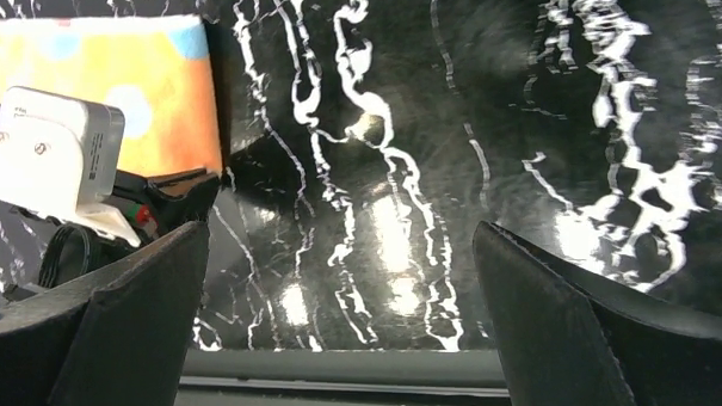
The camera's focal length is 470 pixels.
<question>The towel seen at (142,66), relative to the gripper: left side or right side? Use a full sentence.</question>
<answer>Aligning the TCP with the towel seen at (142,66) requires a shift to the left.</answer>
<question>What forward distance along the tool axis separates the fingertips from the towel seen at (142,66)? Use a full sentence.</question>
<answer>In the pointing direction, the distance still to close between the jaws and the towel seen at (142,66) is 7.5 in.</answer>
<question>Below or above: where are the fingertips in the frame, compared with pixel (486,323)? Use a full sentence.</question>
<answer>In the frame, the fingertips are above pixel (486,323).</answer>
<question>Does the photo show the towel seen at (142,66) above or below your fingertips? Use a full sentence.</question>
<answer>The towel seen at (142,66) appears above the fingertips in the photo.</answer>
